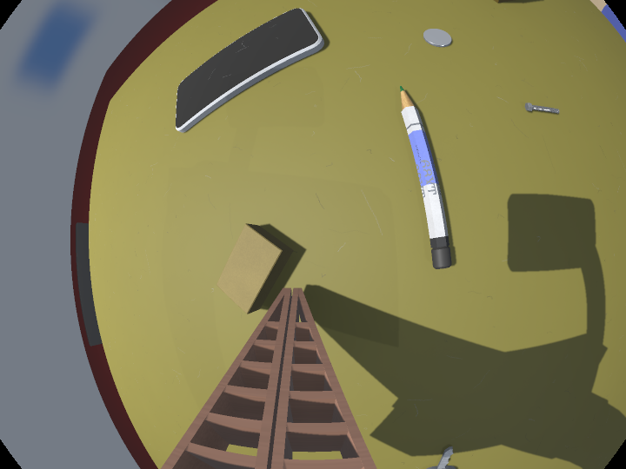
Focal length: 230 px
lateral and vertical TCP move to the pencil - Right 62 millimetres, up 58 millimetres
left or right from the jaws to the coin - Right
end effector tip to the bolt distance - 181 millimetres
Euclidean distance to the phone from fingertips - 168 millimetres
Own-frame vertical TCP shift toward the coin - Up
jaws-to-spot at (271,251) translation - Left 10 millimetres, up 22 millimetres, forward 9 millimetres
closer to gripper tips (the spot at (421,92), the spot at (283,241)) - The spot at (283,241)
